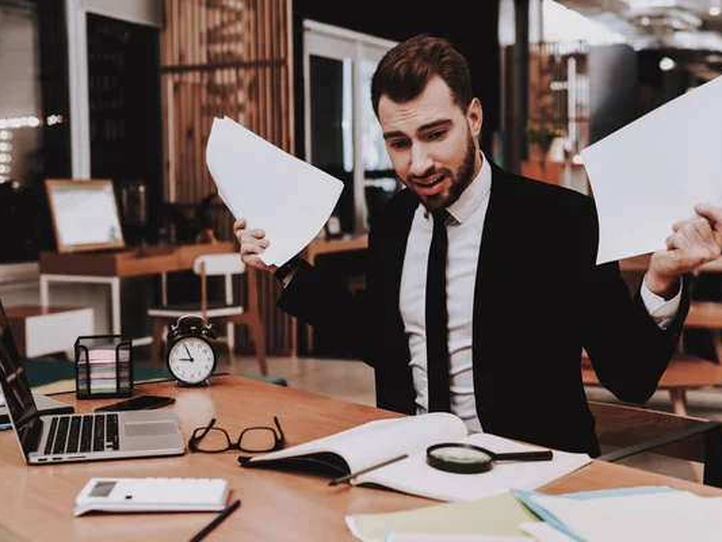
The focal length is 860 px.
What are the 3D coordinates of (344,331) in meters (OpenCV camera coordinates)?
(-0.04, 0.14, 2.06)

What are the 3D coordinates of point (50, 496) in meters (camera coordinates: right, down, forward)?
(-0.45, 0.33, 1.26)

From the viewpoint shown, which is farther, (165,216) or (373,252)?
(165,216)

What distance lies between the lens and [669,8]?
9.55 m

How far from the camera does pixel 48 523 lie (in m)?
1.14

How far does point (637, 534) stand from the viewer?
3.32 ft

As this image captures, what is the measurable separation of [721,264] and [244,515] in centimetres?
413

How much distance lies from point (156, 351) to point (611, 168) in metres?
4.49

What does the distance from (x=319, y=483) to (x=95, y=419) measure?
603mm

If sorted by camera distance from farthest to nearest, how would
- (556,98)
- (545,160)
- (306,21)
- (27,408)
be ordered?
(556,98), (545,160), (306,21), (27,408)

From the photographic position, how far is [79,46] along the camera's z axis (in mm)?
6256

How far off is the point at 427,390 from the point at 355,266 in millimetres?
5828

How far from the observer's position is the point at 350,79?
25.0 ft

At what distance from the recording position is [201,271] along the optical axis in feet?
17.8

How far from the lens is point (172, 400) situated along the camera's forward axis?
1915mm

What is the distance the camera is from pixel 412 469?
4.19 feet

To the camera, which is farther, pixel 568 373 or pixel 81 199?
pixel 81 199

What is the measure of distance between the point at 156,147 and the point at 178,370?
210 inches

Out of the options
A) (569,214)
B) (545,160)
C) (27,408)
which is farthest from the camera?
(545,160)

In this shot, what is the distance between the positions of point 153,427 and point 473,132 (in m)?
0.91

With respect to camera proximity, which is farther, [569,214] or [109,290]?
[109,290]

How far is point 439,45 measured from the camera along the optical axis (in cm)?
180

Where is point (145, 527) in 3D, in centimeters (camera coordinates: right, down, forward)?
(-28, 33, 113)
